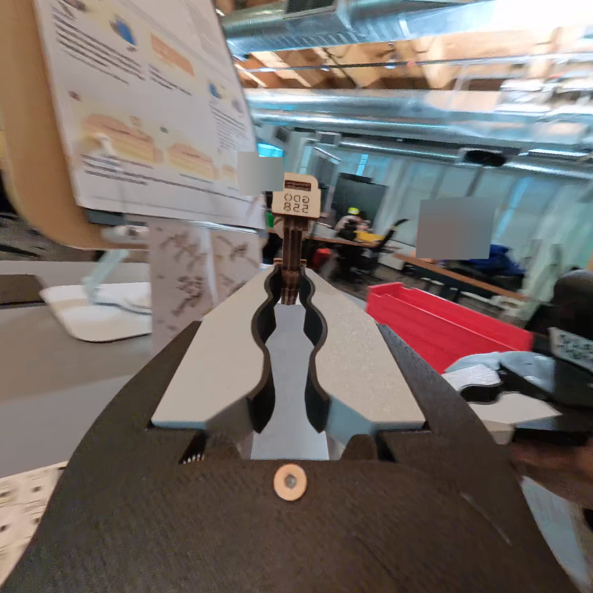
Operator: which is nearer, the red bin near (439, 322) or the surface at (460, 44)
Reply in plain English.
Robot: Comparing how far the red bin near (439, 322) and the surface at (460, 44) are from the camera, the nearer is the red bin near (439, 322).
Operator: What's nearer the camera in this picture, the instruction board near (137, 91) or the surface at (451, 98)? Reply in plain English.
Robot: Between the instruction board near (137, 91) and the surface at (451, 98), the one closer to the camera is the instruction board near (137, 91).
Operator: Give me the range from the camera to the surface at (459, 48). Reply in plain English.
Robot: Relative to the camera, the surface at (459, 48) sits at a depth of 12.1 ft.
